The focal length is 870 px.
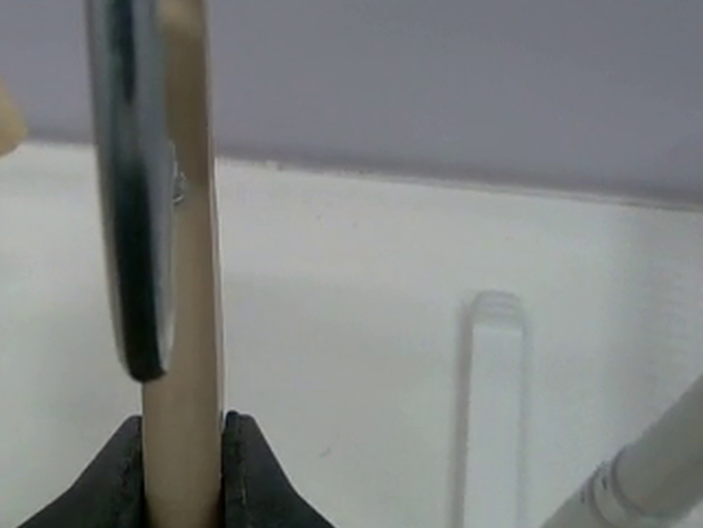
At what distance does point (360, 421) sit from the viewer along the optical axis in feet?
1.676

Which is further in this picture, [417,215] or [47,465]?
[417,215]

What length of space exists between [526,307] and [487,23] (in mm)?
176

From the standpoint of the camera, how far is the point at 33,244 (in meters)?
0.549

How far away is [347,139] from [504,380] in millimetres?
182

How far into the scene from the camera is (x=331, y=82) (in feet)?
1.720

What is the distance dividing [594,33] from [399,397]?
225 mm

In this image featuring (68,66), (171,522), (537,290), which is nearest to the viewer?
(171,522)

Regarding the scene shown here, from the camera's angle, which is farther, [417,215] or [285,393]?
[417,215]

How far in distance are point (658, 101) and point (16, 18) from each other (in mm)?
370

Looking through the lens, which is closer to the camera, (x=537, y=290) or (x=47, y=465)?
(x=47, y=465)

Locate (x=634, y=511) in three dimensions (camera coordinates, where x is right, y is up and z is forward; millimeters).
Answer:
(70, -63, 225)

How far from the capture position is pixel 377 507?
0.487 meters

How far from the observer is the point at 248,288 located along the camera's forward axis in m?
0.548

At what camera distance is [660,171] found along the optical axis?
1.915ft

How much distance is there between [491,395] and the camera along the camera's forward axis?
515 mm

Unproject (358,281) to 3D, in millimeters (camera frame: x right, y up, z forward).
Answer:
(3, -12, 557)

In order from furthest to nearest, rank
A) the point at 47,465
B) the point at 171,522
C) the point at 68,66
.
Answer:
the point at 68,66 > the point at 47,465 > the point at 171,522

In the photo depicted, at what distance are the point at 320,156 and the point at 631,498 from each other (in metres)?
0.398

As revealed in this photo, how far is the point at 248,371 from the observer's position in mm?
519

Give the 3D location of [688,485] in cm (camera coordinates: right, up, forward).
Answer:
(7.5, -5.0, 20.2)

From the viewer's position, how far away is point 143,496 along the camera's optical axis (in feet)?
0.346

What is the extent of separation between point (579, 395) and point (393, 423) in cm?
11.2
